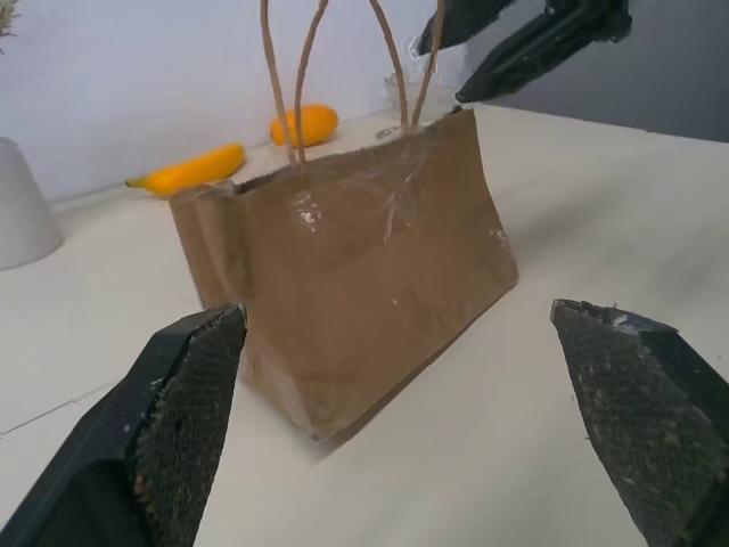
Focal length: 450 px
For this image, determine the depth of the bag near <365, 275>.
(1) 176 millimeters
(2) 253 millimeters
(2)
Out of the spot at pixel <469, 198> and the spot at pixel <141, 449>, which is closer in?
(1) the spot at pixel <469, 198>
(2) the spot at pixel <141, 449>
(2)
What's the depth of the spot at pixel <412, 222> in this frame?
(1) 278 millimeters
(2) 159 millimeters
(1)
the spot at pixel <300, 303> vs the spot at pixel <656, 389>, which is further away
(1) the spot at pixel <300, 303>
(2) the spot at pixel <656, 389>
(1)
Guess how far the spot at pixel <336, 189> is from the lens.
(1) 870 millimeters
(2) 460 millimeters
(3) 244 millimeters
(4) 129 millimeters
(3)
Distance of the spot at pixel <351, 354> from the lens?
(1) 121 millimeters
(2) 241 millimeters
(2)
